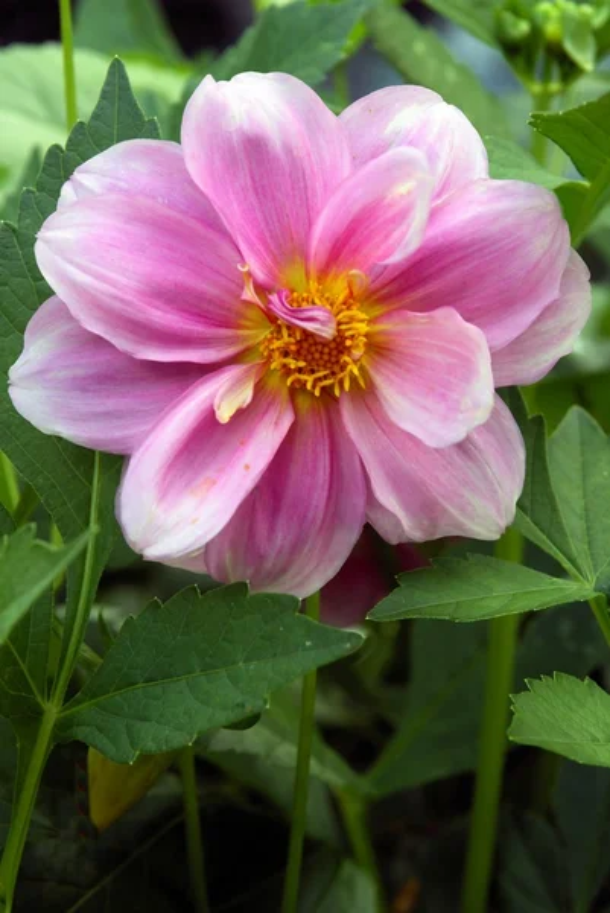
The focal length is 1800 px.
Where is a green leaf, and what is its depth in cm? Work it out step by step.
Pixel: (195, 670)
Endpoints: (58, 728), (359, 636)
Span in pixels = √((359 - 58)² + (728 - 636)²) = 315 px
Physical span ≈ 5.3 cm
Distance = focal length × physical span / span in pixels = 1800 × 5.3 / 315 = 30.3 cm
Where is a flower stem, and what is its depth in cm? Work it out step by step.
Pixel: (361, 839)
Endpoints: (346, 792), (382, 912)
Span in pixels = √((382 - 346)² + (912 - 792)²) = 125 px
Physical span ≈ 2.8 cm
Distance = focal length × physical span / span in pixels = 1800 × 2.8 / 125 = 40.3 cm
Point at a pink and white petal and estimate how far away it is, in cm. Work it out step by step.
Pixel: (148, 279)
Endpoints: (44, 224), (260, 337)
Span in pixels = √((260 - 44)² + (337 - 224)²) = 244 px
Physical span ≈ 4.2 cm
Distance = focal length × physical span / span in pixels = 1800 × 4.2 / 244 = 31.0 cm
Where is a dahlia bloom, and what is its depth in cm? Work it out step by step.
Pixel: (298, 329)
Endpoints: (11, 379), (586, 279)
Span in pixels = √((586 - 11)² + (379 - 279)²) = 584 px
Physical span ≈ 10.2 cm
Distance = focal length × physical span / span in pixels = 1800 × 10.2 / 584 = 31.4 cm
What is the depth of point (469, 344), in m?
0.302
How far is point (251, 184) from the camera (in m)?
0.316
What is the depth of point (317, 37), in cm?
42.0
